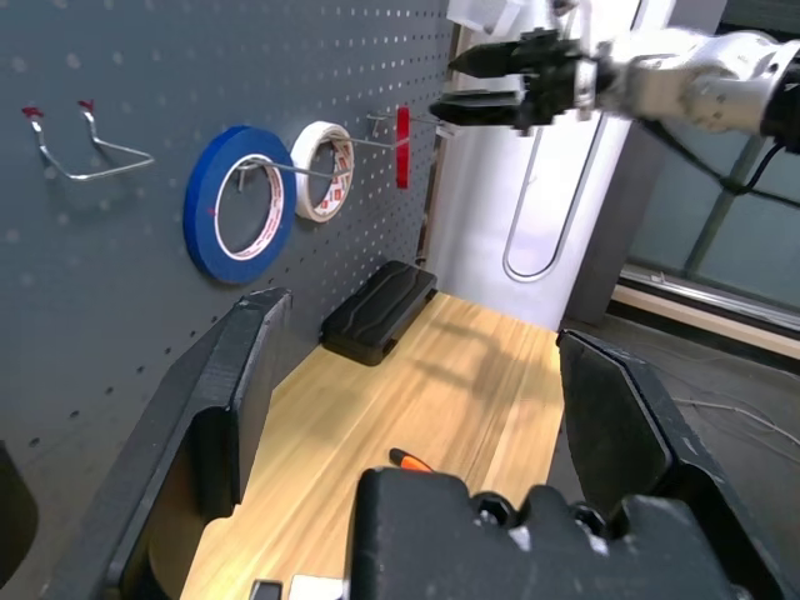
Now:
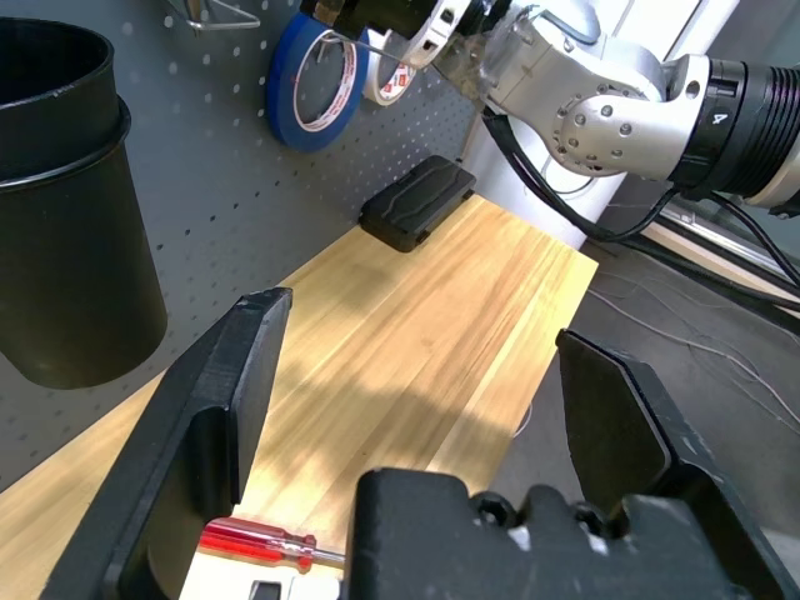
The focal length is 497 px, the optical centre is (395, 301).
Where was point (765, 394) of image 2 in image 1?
[787, 443]
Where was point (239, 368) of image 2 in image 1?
on the gripper
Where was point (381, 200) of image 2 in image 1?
[340, 316]
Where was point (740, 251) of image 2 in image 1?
[717, 301]
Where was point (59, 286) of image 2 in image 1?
out of view
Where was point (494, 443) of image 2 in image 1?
hidden
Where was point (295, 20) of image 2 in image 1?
[207, 152]
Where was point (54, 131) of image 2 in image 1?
out of view
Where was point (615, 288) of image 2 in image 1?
hidden
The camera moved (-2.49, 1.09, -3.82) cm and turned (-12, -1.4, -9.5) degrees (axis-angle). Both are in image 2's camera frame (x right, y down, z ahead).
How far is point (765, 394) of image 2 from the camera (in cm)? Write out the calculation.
Match in image 1: (787, 443)
Lens distortion: small
Corrected for the turn = (787, 443) rotated by (12, 1.4, 9.5) degrees = (767, 398)
Shift in y = 398 − 394 = 4 px, too small to triangulate
Estimated depth ≈ 158.2 cm
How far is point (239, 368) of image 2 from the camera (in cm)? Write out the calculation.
Match in image 1: it moves with the camera, so can't triangulate
Estimated depth ≈ 8.6 cm
